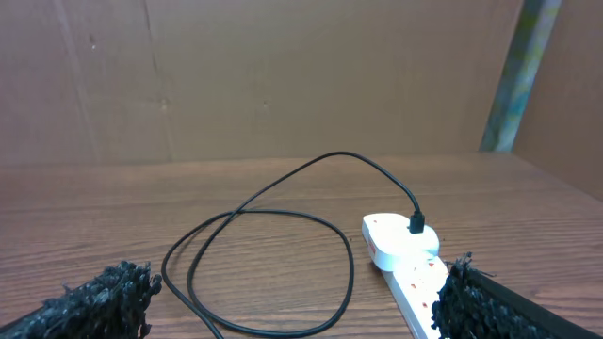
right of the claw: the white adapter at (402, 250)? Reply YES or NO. YES
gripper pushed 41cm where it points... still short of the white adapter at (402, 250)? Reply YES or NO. NO
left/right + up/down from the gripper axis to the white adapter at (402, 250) 10.3cm right; 13.2cm down
